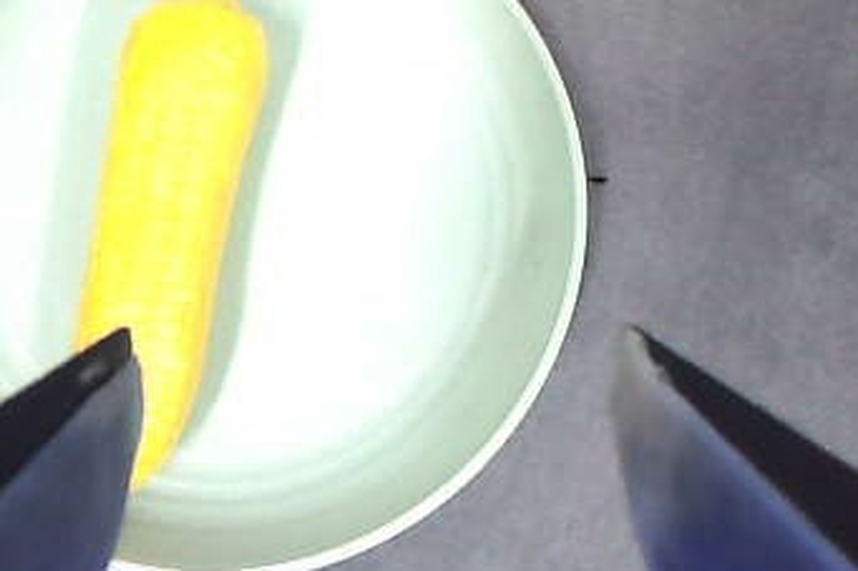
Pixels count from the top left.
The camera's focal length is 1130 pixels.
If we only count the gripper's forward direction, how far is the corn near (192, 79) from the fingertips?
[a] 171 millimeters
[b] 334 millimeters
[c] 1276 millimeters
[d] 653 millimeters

[a] 171 millimeters

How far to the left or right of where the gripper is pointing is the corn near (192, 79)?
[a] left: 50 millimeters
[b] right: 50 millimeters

[a] left: 50 millimeters

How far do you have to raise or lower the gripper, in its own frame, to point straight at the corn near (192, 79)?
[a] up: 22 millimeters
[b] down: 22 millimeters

[b] down: 22 millimeters

